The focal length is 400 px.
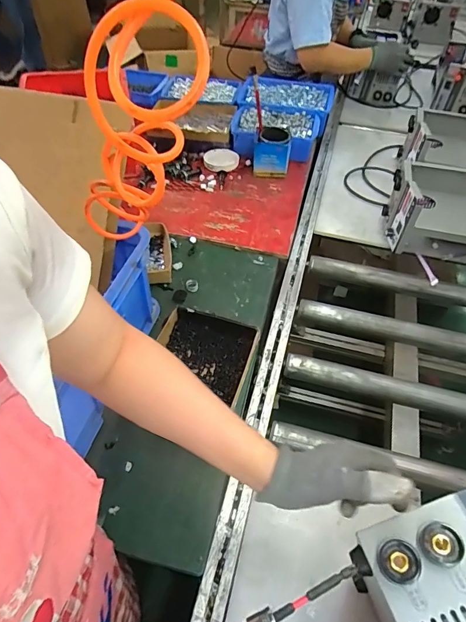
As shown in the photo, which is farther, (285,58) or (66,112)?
(285,58)

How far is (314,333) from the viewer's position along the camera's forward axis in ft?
3.757

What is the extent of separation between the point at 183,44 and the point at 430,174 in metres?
1.702

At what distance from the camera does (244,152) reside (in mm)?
1142

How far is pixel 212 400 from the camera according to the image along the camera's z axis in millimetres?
403

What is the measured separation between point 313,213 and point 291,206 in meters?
0.060

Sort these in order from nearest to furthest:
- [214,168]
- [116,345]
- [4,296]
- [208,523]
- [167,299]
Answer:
[4,296] → [116,345] → [208,523] → [167,299] → [214,168]

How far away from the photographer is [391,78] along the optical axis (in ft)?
4.468

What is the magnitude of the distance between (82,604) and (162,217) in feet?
2.628

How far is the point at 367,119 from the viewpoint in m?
1.460

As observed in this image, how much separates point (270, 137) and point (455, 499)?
3.162 feet

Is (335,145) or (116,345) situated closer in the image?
(116,345)

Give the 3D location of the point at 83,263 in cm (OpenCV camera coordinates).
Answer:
(-12.5, -4.0, 33.1)

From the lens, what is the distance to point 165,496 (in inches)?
23.64

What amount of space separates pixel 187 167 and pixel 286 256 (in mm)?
410

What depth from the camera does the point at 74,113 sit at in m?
0.638

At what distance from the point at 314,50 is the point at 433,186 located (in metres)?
0.638

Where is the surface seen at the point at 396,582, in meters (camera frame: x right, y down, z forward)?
(0.130, 0.215, 0.312)

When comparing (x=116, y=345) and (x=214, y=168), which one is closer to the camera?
(x=116, y=345)

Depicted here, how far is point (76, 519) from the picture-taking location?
0.974 ft

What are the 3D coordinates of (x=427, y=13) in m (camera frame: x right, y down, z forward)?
(0.854, -1.305, 1.739)

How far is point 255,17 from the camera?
2.001 meters

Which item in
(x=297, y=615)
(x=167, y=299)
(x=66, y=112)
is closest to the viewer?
(x=297, y=615)
